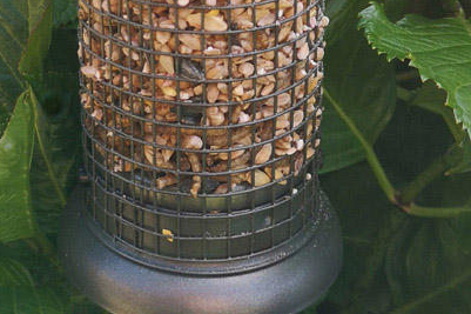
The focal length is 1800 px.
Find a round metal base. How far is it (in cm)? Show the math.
Position in the image: (200, 284)
Edge pixels: (66, 272), (331, 281)
Size in pixels = sqrt((331 - 66)^2 + (281 - 272)^2) = 265 px
Real size ≈ 7.6 cm
Depth = focal length * real size / size in pixels = 1800 * 7.6 / 265 = 51.6 cm
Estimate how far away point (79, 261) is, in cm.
52.9
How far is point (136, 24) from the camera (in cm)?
51.2
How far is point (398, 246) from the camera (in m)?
0.630
